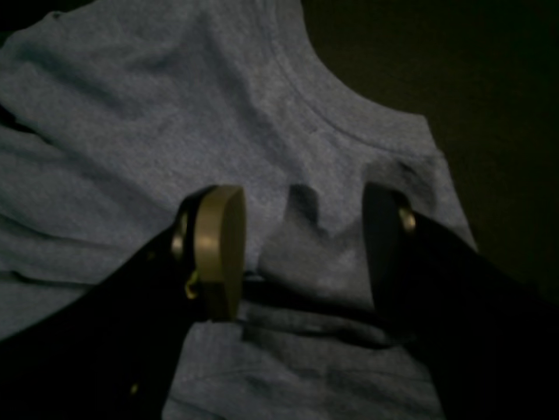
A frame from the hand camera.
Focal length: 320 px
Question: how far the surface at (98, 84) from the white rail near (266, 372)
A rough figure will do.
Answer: The camera can't see the white rail from here.

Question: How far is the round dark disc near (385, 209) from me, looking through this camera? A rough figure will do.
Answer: I can't spot any round dark disc.

